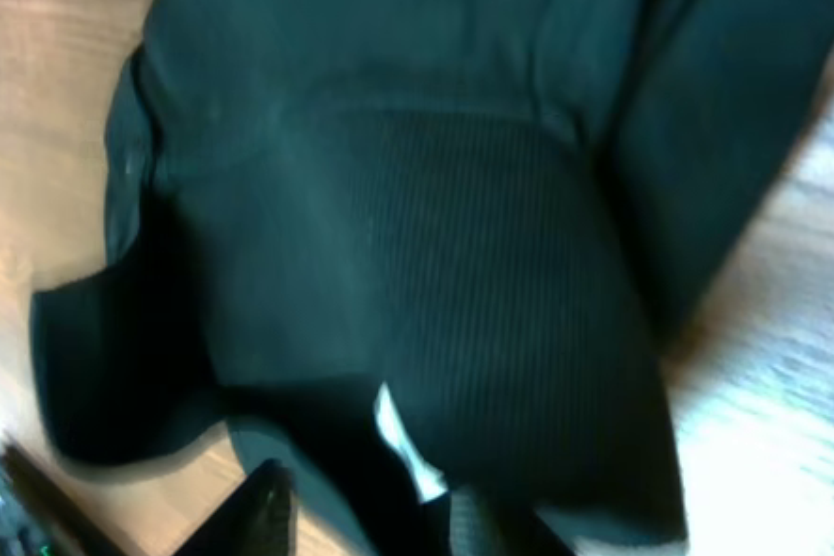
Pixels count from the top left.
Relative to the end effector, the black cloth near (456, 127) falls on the right.
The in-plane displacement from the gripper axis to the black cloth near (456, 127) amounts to 0.7 inches right and 1.7 inches up.
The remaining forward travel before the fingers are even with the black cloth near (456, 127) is 2.7 inches.
